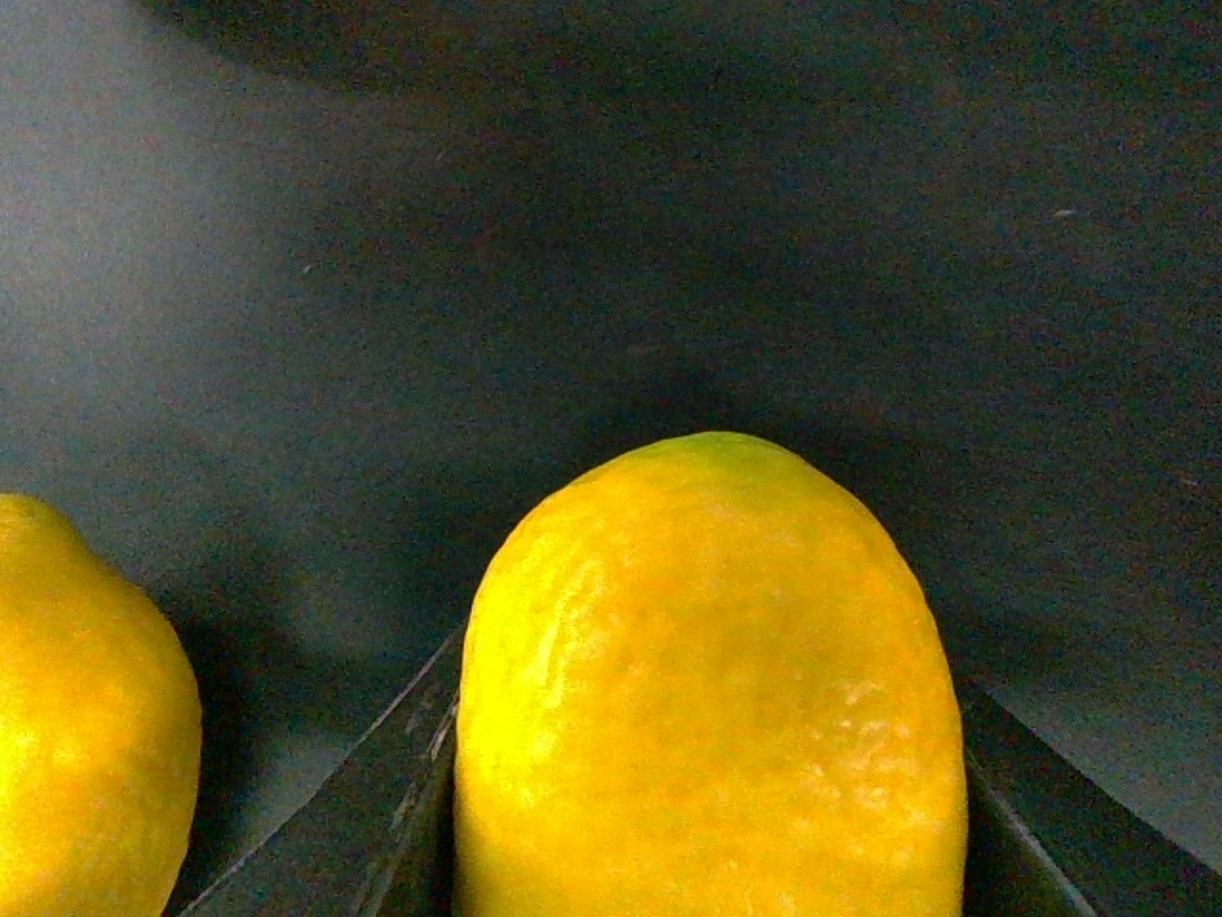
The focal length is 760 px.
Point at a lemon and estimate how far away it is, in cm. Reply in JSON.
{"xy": [711, 711], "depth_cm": 6.3}
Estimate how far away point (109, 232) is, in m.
0.142
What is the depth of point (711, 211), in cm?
13.7
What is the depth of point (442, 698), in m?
0.077
